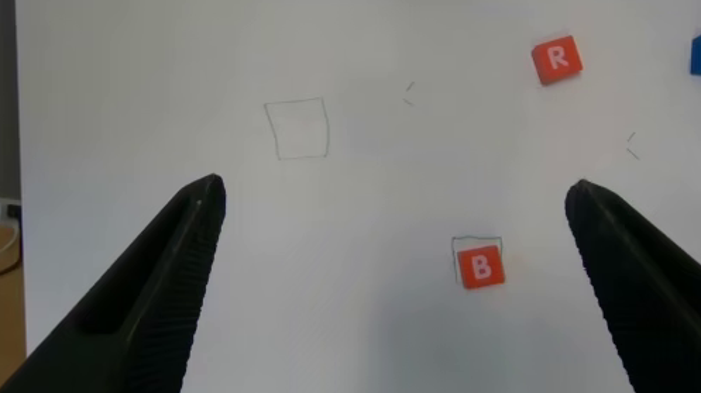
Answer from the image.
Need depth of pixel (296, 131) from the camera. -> ~37.9 centimeters
